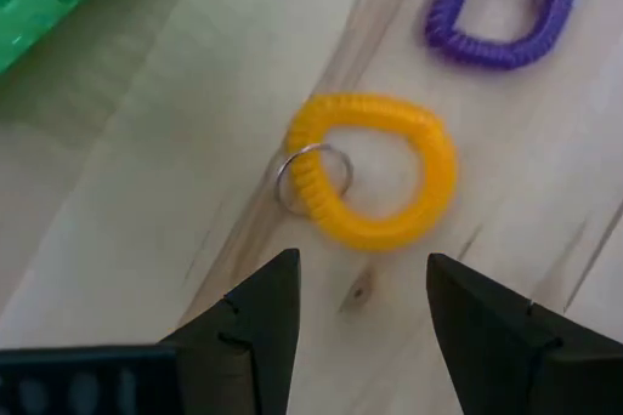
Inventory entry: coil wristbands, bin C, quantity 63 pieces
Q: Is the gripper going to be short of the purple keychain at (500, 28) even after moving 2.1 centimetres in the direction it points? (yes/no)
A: Yes.
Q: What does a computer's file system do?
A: It organizes how files are stored and found on a drive.
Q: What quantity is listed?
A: The listed quantity is 63 pieces.
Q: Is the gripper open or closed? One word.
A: Open
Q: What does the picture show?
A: A black gripper is above a light wooden surface with coiled bands on it and part of a green object in the corner.
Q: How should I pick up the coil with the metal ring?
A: Grip the coiled band gently.
